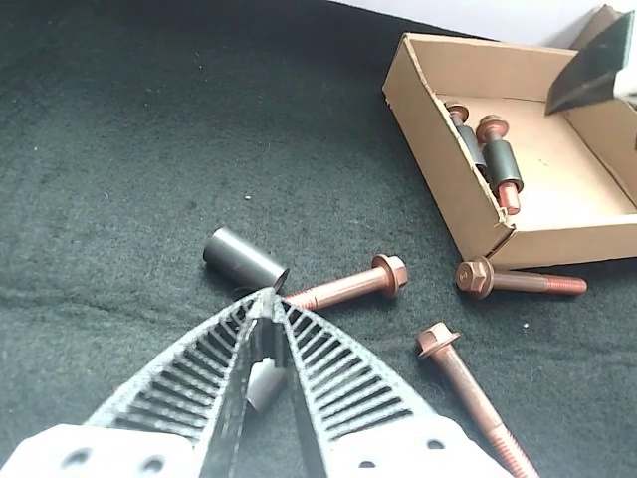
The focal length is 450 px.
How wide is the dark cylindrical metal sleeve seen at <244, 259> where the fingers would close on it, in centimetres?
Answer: 1.7
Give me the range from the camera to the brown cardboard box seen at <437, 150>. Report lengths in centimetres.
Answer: 24.7
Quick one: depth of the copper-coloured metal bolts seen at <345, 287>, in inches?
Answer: 7.4
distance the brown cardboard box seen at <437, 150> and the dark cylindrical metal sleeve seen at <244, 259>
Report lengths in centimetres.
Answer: 12.9
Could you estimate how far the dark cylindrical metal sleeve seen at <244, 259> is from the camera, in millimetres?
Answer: 179
